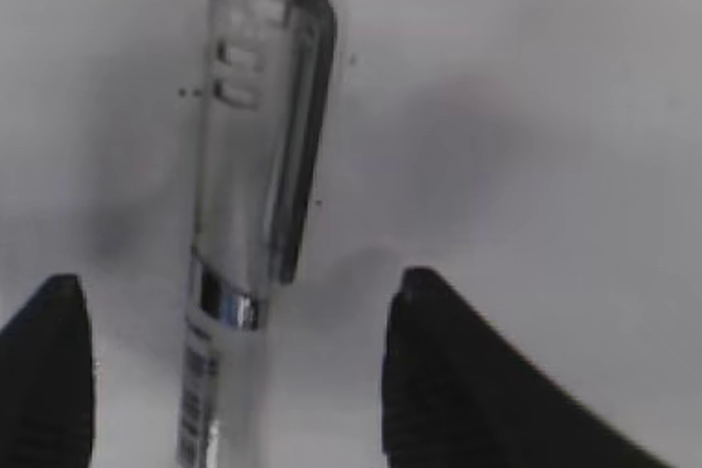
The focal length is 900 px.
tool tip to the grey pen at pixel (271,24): 3.9 centimeters
